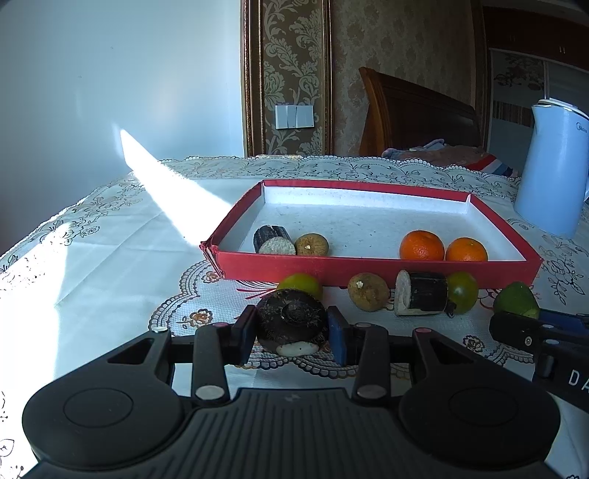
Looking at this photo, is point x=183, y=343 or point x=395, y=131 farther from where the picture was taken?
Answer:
Point x=395, y=131.
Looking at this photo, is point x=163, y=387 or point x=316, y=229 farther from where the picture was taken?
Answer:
Point x=316, y=229.
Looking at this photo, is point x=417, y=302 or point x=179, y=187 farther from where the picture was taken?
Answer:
Point x=179, y=187.
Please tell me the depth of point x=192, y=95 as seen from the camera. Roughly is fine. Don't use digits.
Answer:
Seventy-six centimetres.
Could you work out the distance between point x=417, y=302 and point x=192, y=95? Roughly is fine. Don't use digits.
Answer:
Eighty-eight centimetres.
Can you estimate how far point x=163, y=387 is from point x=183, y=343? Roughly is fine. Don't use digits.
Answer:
Four centimetres.
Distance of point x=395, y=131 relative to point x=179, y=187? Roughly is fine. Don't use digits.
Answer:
One hundred eleven centimetres.
